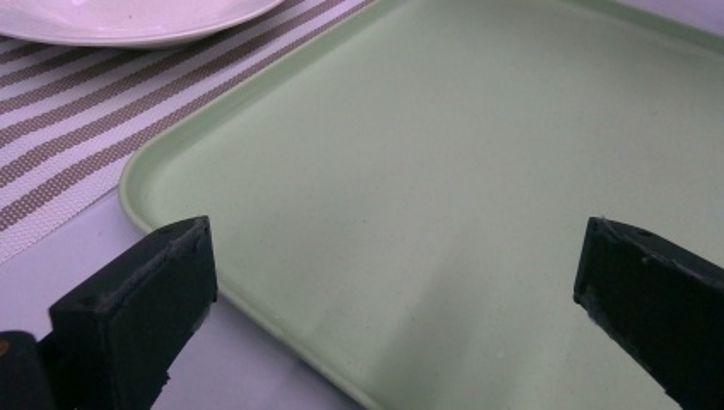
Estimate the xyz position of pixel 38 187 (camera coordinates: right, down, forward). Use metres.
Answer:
(-0.147, -0.008, 0.167)

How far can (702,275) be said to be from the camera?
0.205 feet

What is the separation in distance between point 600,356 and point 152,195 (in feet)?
0.660

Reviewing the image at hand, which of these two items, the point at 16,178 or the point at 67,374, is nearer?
the point at 67,374

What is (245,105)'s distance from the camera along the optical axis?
0.206 metres

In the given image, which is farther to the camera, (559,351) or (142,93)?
(142,93)

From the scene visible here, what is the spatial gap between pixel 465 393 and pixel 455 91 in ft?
0.581

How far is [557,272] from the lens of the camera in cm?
16.6

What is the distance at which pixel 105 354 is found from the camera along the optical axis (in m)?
0.054

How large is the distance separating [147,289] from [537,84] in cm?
26.4

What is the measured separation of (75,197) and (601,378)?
232mm

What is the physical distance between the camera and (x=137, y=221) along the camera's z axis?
14.6cm

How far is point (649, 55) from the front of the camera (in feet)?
0.951

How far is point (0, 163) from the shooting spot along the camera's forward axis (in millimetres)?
173

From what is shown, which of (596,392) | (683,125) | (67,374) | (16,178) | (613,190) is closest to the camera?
(67,374)

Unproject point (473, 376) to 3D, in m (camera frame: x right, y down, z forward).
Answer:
(0.041, 0.063, 0.136)

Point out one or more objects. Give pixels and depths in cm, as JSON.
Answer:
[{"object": "tray", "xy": [444, 171], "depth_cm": 19.5}]

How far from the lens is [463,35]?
280 mm
